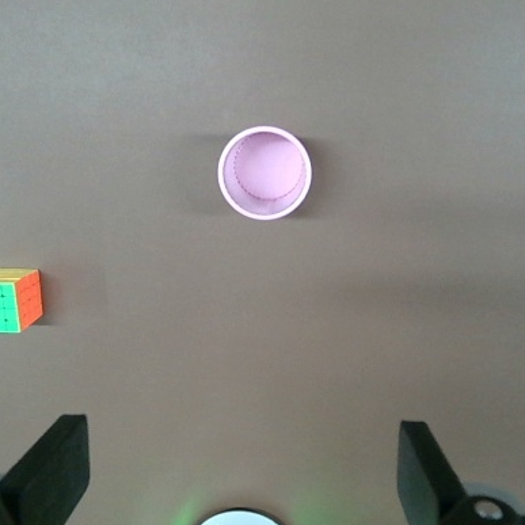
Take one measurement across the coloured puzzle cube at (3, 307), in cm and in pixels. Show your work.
Real size ≈ 7.3 cm
Endpoints: (3, 269), (3, 331)
Size in the image = 331 − 269 = 62 px
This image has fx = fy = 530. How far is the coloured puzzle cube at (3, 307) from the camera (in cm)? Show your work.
Depth = focal length × real size ÷ size in the image = 530 × 7.3 ÷ 62 = 62.4 cm
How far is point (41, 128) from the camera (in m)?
0.594
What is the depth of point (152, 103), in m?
0.586
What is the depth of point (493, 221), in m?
0.611
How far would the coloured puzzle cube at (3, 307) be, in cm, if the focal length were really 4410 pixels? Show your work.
Depth = focal length × real size ÷ size in the image = 4410 × 7.3 ÷ 62 = 519.2 cm
